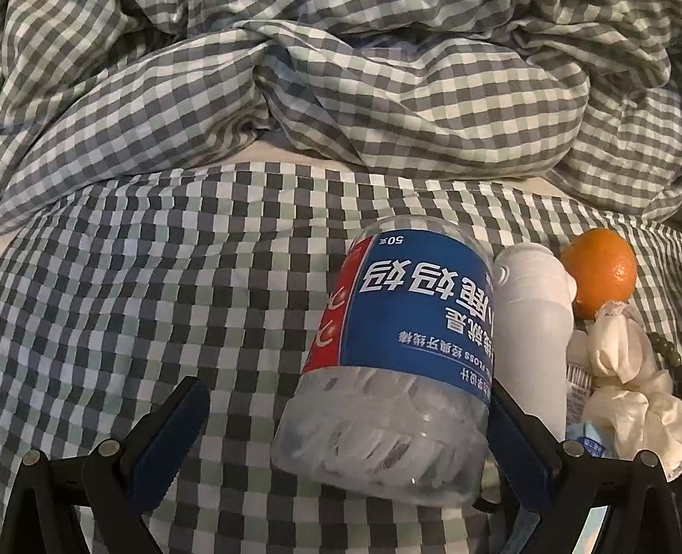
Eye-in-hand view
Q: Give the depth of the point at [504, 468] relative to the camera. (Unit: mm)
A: 75
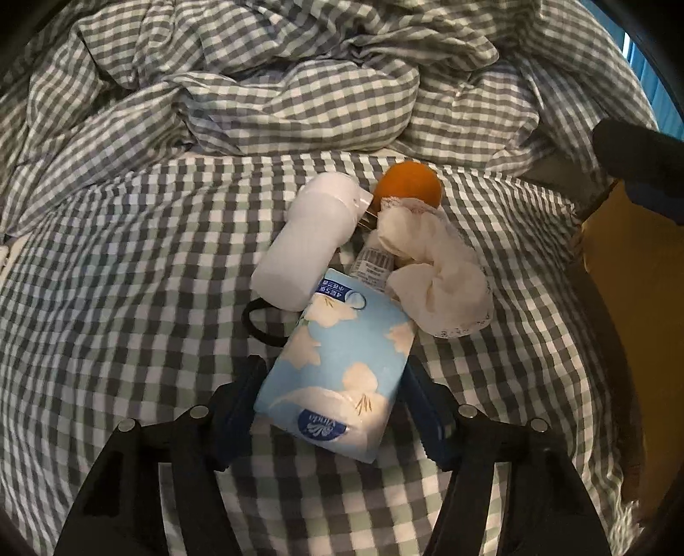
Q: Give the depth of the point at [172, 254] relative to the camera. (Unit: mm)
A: 156
